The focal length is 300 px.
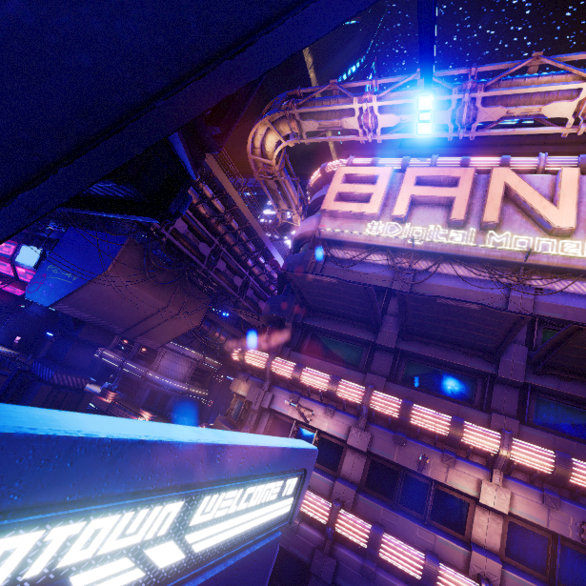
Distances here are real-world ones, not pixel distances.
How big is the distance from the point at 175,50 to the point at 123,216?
1.70m

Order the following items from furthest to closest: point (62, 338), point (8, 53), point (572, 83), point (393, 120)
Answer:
1. point (62, 338)
2. point (393, 120)
3. point (572, 83)
4. point (8, 53)

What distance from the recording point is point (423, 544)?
11.2 meters

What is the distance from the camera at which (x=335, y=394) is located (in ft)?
45.3

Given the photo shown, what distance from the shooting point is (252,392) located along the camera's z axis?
15.7 meters

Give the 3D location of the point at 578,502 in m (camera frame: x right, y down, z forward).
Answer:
(9.65, 7.07, 10.43)

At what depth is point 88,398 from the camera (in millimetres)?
23174

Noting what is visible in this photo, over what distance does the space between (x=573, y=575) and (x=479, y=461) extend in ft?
12.7

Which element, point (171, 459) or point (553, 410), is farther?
point (553, 410)

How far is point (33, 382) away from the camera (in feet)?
68.3

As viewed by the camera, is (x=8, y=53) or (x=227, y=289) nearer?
(x=8, y=53)

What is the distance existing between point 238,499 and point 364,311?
12.4m

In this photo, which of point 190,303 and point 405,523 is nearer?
point 405,523

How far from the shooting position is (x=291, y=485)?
3.54m

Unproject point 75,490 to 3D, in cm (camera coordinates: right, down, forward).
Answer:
(-86, 78, 120)

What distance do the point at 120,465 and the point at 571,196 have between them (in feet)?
59.0

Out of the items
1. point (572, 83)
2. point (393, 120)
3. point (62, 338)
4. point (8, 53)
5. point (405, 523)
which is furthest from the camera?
point (62, 338)

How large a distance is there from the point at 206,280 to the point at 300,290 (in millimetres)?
12077

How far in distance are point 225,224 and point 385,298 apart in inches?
519

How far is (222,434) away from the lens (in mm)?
2301

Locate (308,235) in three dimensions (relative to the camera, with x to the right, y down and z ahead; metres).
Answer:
(1.00, -3.77, 20.06)

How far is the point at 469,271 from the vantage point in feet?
48.1

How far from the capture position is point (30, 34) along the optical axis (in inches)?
48.5
